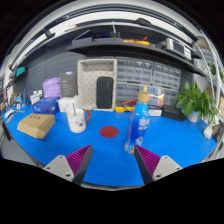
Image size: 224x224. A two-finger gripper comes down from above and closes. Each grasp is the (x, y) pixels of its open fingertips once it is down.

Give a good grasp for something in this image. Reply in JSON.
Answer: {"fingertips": [[67, 117], [85, 114]]}

